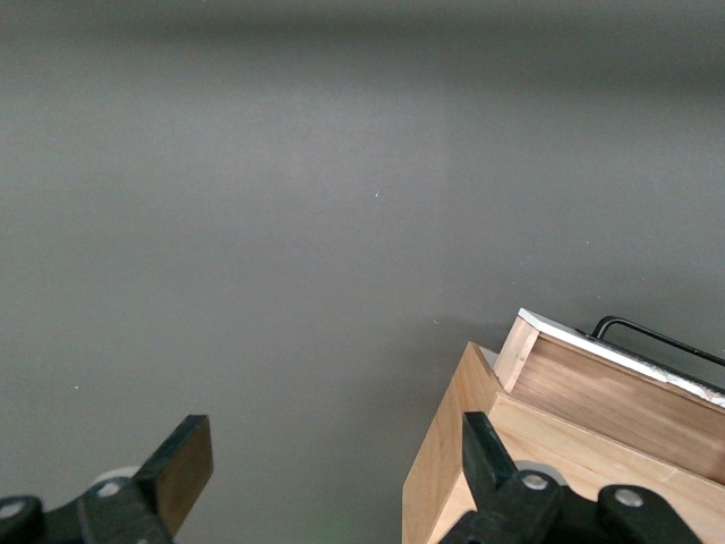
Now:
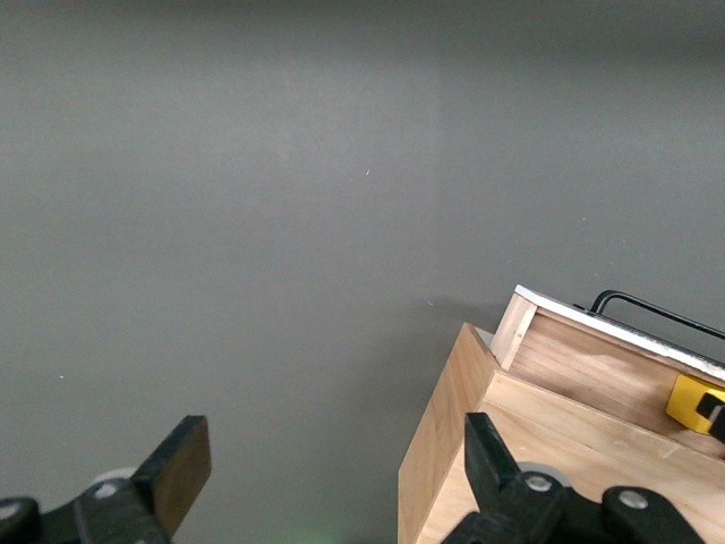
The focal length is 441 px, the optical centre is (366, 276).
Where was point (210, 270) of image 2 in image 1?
[222, 286]
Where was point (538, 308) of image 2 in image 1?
[540, 333]
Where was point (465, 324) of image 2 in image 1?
[469, 344]
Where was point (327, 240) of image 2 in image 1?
[336, 260]
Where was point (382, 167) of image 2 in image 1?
[390, 189]
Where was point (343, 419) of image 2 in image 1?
[349, 434]
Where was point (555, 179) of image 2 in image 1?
[559, 203]
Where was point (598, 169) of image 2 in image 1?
[601, 194]
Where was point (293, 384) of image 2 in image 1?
[301, 399]
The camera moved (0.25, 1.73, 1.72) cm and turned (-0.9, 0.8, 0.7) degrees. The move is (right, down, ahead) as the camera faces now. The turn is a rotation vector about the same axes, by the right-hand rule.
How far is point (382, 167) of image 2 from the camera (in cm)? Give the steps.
Same point in image 1: (390, 189)
Lens distortion: small
With the camera's turn undone = (390, 189) rotated by (0.9, -0.8, -0.7) degrees = (383, 182)
Parallax in y = 182 - 167 = 15 px
Pixels from centre = 182 - 276 = -94 px
Depth = (focal length · move down - pixels from centre · move ahead) / parallax = (441 · 1.73 - (-94) · 1.72) / 15 = (762.93 - (-161.68)) / 15 = 924.61 / 15 = 61.6 cm
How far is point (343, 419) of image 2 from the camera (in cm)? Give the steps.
Same point in image 1: (349, 434)
Lens distortion: small
With the camera's turn undone = (349, 434) rotated by (0.9, -0.8, -0.7) degrees = (345, 427)
Parallax in y = 427 - 419 = 8 px, too small to triangulate
Estimated depth ≈ 66.7 cm
